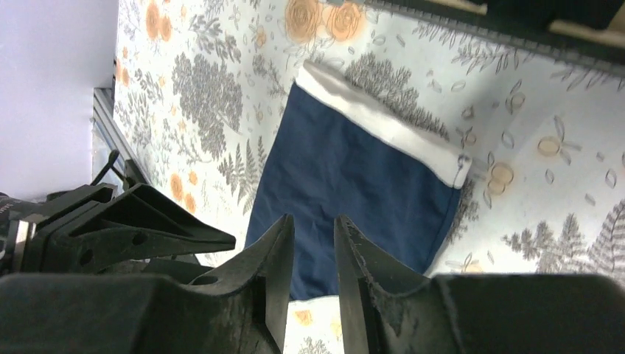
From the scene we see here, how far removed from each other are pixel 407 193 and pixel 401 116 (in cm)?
4.9

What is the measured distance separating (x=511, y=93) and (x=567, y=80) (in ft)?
0.072

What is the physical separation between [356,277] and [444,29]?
0.504 feet

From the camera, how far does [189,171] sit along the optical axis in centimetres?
40.7

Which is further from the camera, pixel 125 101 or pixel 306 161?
pixel 125 101

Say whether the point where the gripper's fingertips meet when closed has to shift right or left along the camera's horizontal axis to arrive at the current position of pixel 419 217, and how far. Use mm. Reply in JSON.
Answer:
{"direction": "right", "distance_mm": 65}

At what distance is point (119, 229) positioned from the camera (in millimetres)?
162

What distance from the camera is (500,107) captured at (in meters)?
0.162

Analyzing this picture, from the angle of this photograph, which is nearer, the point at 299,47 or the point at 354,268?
the point at 354,268

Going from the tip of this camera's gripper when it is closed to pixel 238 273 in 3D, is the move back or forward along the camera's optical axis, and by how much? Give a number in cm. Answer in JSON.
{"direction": "back", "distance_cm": 7.1}

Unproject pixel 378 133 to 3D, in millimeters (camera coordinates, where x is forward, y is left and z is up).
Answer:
(206, -41, 30)

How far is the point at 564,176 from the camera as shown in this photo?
0.148 m

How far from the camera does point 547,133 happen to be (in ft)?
0.491

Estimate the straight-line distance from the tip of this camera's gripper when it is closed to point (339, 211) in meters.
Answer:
0.092

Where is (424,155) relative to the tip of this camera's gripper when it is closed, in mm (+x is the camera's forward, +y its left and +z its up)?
(41, -66, 33)

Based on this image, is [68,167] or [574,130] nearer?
[574,130]

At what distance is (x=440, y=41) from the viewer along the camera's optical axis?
0.176 m

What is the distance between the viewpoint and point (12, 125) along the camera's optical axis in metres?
0.590

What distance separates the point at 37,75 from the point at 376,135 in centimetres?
66.1

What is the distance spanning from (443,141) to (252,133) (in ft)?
0.599

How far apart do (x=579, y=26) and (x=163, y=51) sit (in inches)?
16.96

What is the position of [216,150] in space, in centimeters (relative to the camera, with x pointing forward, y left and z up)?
(35.5, 11.0, 3.3)

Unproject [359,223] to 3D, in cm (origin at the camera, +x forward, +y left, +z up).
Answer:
(22.7, -3.1, -3.0)

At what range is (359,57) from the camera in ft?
0.698

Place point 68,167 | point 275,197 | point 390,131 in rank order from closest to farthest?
point 390,131
point 275,197
point 68,167

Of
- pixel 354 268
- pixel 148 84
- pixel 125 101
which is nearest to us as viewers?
pixel 354 268

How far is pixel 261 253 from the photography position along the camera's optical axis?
9.5 centimetres
